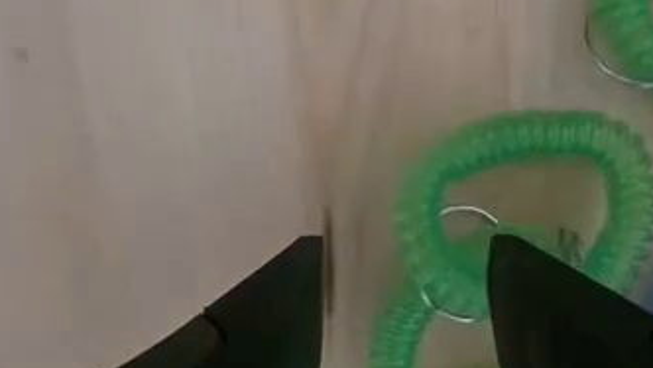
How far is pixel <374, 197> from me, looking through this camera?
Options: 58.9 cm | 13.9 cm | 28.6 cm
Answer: 13.9 cm
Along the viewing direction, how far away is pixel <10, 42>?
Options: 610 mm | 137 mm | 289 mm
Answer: 137 mm
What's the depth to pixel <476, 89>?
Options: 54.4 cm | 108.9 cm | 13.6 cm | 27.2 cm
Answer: 13.6 cm
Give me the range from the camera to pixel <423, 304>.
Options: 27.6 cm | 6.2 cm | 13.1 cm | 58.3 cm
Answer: 13.1 cm
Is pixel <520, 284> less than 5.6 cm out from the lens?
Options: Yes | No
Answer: No
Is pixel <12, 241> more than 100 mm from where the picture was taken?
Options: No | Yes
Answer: Yes
